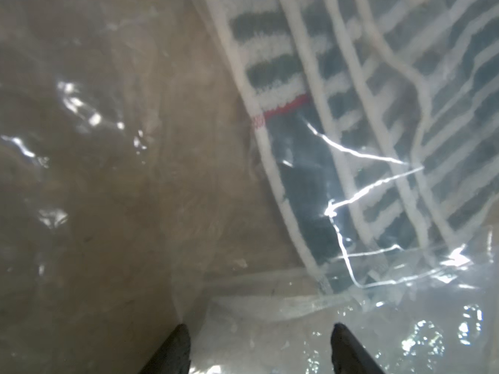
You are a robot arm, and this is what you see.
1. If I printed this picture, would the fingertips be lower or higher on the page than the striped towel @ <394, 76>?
Lower
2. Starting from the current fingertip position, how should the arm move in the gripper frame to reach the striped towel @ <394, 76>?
Right: 53 mm, up: 83 mm, forward: 50 mm
